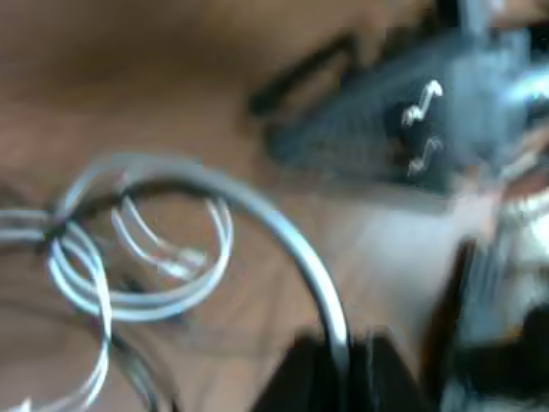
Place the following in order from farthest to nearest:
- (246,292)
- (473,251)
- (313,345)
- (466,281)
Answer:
(473,251)
(466,281)
(246,292)
(313,345)

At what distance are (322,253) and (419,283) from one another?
15.1cm

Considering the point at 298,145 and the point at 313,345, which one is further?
the point at 298,145

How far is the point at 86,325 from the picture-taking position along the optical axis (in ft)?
0.97

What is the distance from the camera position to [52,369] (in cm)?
27.8

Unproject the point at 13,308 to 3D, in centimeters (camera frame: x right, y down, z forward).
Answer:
(-14.0, 5.5, 27.7)

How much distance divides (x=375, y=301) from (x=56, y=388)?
0.29 metres

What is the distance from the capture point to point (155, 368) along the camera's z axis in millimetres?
311

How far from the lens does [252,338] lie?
361mm

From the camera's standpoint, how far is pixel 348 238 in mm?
467

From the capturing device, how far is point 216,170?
39.3cm

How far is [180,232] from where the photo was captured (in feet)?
1.16

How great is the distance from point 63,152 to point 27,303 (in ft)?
0.32

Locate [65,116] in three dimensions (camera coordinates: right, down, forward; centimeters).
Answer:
(-13.7, -6.0, 33.1)

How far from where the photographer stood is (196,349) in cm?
33.1

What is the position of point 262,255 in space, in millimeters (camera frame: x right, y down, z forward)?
(-8, 41, 393)

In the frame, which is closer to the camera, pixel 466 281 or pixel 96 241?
pixel 96 241

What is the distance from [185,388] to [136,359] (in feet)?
0.12

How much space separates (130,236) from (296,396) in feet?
0.92

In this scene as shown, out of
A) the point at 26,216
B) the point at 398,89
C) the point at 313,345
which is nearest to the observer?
the point at 313,345

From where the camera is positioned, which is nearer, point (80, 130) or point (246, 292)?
point (80, 130)

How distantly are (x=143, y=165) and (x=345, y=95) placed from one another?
228 mm

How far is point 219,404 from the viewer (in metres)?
0.33
